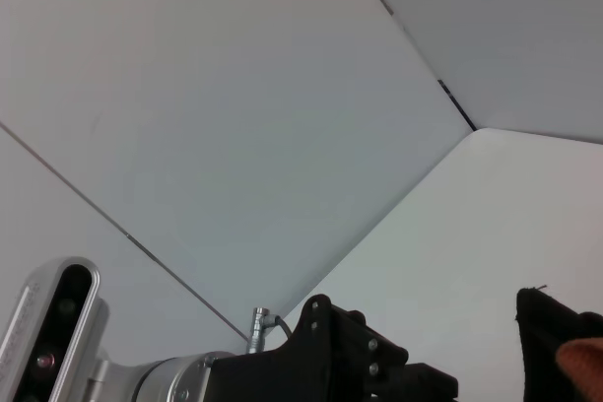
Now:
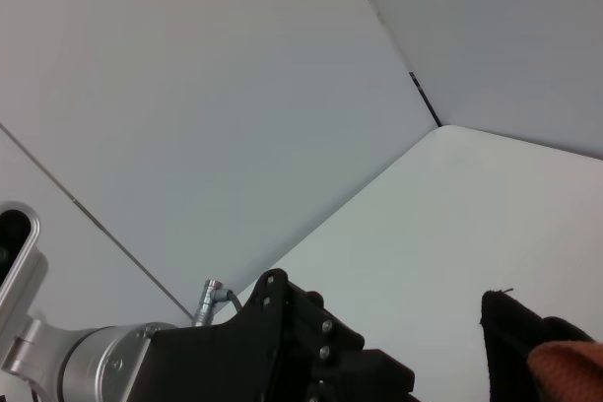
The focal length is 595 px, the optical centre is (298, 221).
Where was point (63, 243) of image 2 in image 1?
[121, 279]
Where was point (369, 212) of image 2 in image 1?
[410, 222]
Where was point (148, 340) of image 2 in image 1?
[208, 369]
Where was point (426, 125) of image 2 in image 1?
[460, 131]
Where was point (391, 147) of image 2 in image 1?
[426, 155]
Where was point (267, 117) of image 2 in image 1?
[301, 140]
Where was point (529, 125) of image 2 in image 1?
[563, 122]
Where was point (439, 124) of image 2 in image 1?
[474, 128]
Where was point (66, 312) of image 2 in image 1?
[129, 344]
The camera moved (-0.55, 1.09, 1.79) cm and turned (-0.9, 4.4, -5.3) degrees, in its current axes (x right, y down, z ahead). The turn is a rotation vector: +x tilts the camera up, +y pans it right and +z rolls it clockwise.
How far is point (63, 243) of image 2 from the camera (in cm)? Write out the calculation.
Same point in image 1: (121, 279)
Lens distortion: small
Corrected for the turn = (121, 279) rotated by (0.9, -4.4, 5.3) degrees = (66, 252)
Parallax in y = 252 − 243 = 9 px, too small to triangulate
Depth by eye ≈ 66.0 cm
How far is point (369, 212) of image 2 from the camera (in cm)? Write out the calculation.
Same point in image 1: (410, 222)
Lens distortion: small
Corrected for the turn = (410, 222) rotated by (0.9, -4.4, 5.3) degrees = (363, 221)
Parallax in y = 221 − 212 = 9 px, too small to triangulate
Depth by eye ≈ 70.1 cm
